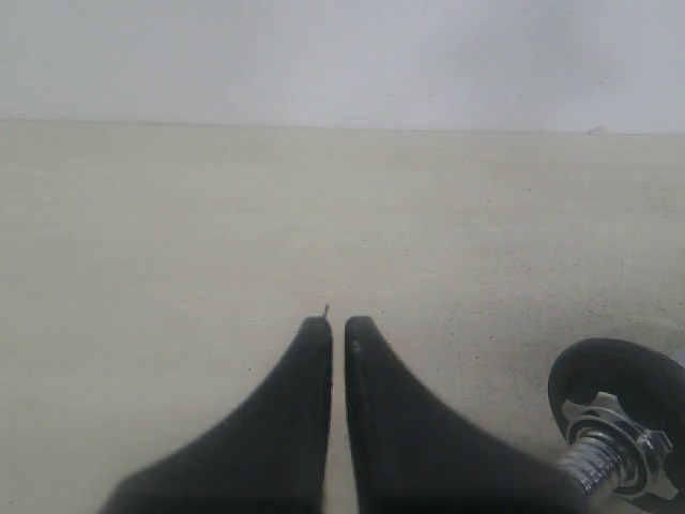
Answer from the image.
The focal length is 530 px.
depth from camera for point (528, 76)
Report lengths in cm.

61.4 centimetres, roughly.

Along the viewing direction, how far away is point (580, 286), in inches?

That's 16.9 inches.

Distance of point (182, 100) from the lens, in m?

Approximately 0.642 metres.

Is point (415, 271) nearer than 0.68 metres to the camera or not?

Yes

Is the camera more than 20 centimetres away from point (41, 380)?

Yes

